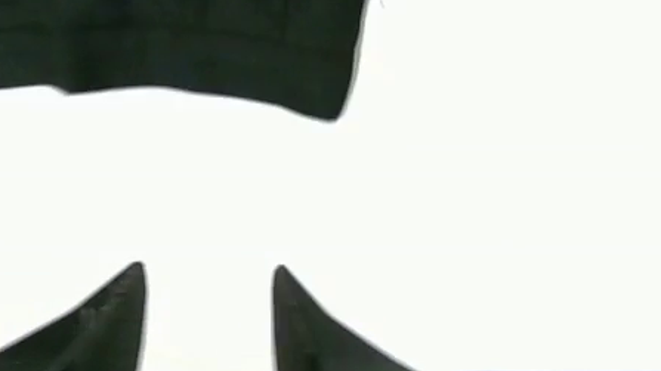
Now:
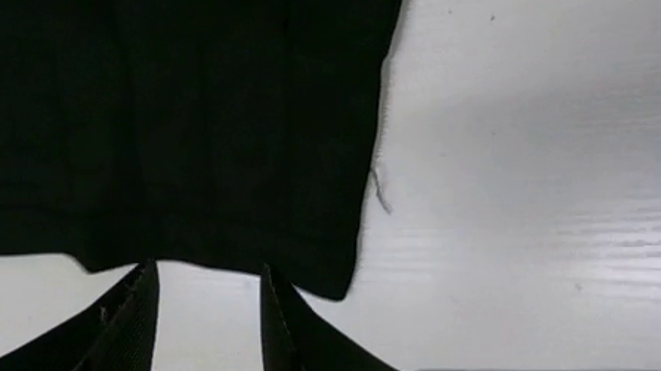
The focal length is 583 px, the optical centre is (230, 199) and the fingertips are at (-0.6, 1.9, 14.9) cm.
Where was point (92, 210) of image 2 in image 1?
[77, 28]
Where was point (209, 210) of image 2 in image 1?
[200, 22]
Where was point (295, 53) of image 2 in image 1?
out of view
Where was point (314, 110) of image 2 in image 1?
out of view
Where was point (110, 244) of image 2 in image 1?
[93, 68]
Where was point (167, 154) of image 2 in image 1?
out of view
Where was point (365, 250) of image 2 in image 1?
[361, 57]
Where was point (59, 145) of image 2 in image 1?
out of view
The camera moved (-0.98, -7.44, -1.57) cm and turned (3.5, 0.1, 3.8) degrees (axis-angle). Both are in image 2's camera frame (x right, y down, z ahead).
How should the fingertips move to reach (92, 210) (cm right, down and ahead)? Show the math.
Match in image 1: (77, 28)
Lens distortion: small
Corrected for the turn = (77, 28) rotated by (-3.5, -0.1, -3.8) degrees = (69, 76)
Parallax in y = 76 - 210 = -134 px
Pixels from centre = 76 - 199 = -123 px
Depth = (focal length × move down - pixels from centre × move ahead) / parallax = (583 × (-7.44) - (-123) × (-1.57)) / (-134) = (-4337.52 - 193.11) / (-134) = -4530.63 / (-134) = 33.8 cm
Right of the camera = (x - centre x) × depth / focal length = (92 - 230) × 33.8 / 583 = -8.0 cm
Down from the camera = (y - centre y) × depth / focal length = (210 - 199) × 33.8 / 583 = 0.6 cm
Offset = (right, down, depth) - fingertips = (-8.0, 0.6, 33.8) - (-0.6, 1.9, 14.9) = (-7.4, -1.3, 18.9) cm
Between the fingers? no
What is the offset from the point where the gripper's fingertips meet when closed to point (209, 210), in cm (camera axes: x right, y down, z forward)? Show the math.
Match in image 1: (200, 22)
Lens distortion: small
Corrected for the turn = (200, 22) rotated by (-3.5, -0.1, -3.8) degrees = (189, 63)
Parallax in y = 63 - 210 = -147 px
Pixels from centre = 63 - 199 = -136 px
Depth = (focal length × move down - pixels from centre × move ahead) / parallax = (583 × (-7.44) - (-136) × (-1.57)) / (-147) = (-4337.52 - 213.52) / (-147) = -4551.04 / (-147) = 31.0 cm
Right of the camera = (x - centre x) × depth / focal length = (209 - 230) × 31.0 / 583 = -1.1 cm
Down from the camera = (y - centre y) × depth / focal length = (210 - 199) × 31.0 / 583 = 0.6 cm
Offset = (right, down, depth) - fingertips = (-1.1, 0.6, 31.0) - (-0.6, 1.9, 14.9) = (-0.5, -1.3, 16.1) cm
Between the fingers? no
